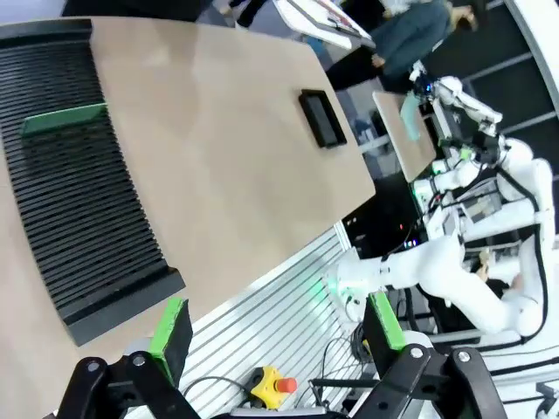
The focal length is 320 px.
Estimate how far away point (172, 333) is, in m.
0.114
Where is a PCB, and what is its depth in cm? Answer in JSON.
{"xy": [64, 119], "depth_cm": 34.5}
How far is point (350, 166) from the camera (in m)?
1.001
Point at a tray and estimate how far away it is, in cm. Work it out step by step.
Location: (322, 118)
Opposite edges: (309, 89), (334, 147)
Span in the image = √((334 - 309)² + (147 - 89)²) = 63 px
Real span ≈ 19.0 cm
Distance = focal length × real span / span in the image = 320 × 19.0 / 63 = 96.5 cm
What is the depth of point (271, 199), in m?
0.682
